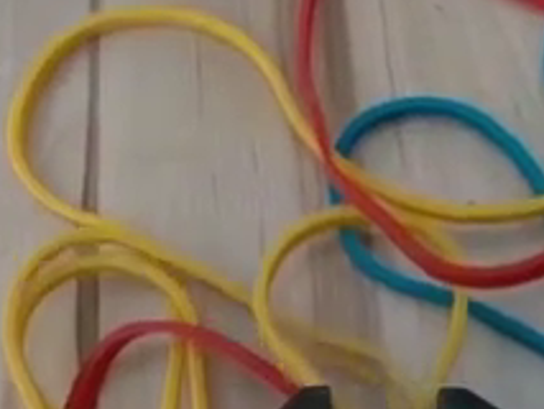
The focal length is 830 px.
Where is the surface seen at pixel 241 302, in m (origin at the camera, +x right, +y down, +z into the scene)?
(-0.004, 0.015, 0.124)

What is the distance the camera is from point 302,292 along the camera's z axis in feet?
0.403

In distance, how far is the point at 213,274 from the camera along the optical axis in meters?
0.124

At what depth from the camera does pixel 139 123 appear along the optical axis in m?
0.141

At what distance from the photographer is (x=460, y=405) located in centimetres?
9.7

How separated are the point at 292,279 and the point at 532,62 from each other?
2.03 inches

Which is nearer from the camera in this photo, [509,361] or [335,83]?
[509,361]

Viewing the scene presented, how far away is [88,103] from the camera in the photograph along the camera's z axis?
0.474ft

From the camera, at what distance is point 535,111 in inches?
5.05

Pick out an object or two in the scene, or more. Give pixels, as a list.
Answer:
- bands (504, 277)

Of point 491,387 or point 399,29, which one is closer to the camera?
point 491,387

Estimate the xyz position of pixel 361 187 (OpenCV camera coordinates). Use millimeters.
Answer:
(14, -2, 125)

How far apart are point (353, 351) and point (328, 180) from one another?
0.091ft

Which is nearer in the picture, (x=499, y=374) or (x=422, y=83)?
(x=499, y=374)

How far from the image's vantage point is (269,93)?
0.454ft

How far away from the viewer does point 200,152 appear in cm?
13.6

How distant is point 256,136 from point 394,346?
41mm

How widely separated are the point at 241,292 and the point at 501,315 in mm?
38
